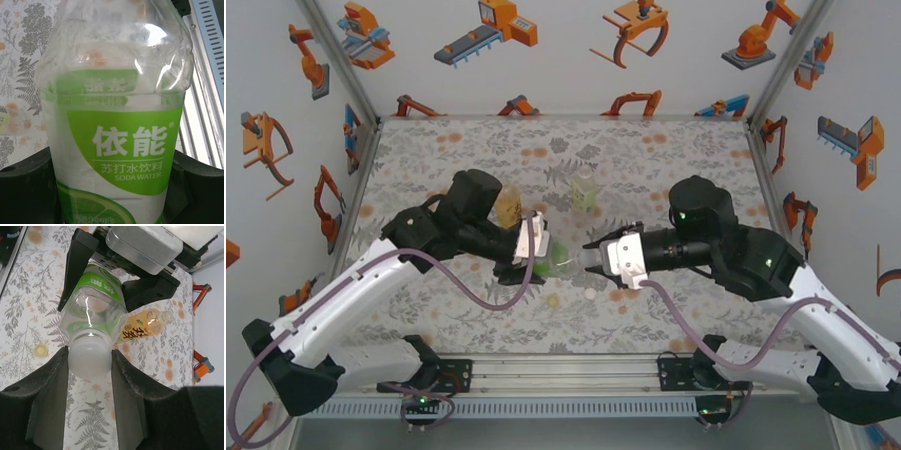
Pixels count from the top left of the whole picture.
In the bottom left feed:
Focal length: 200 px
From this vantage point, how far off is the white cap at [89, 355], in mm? Somewhere near 140mm.
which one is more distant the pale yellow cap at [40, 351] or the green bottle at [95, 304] The pale yellow cap is further.
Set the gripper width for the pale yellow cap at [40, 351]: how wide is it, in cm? 3.2cm wide.
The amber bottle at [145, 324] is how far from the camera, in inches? Roughly 17.4in.
